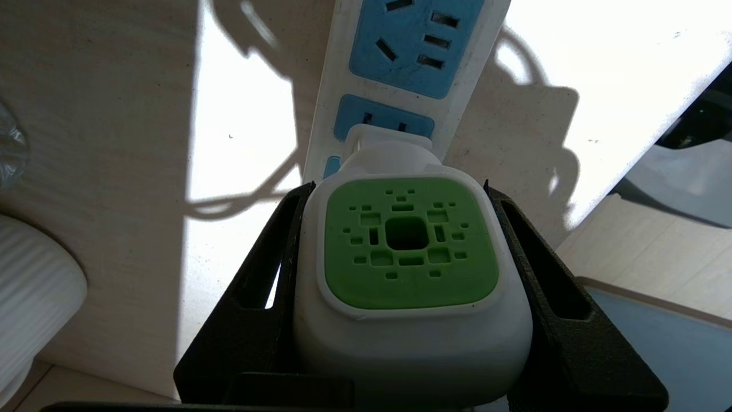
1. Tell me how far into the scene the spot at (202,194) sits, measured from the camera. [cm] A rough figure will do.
I'd estimate 22 centimeters.
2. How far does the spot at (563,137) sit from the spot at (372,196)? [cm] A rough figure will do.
I get 13 centimeters.
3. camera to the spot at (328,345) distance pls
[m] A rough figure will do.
Close to 0.07 meters.
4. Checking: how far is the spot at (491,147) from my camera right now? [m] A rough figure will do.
Approximately 0.18 meters.
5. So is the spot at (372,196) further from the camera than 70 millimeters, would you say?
Yep
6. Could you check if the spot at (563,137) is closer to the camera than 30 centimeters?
Yep
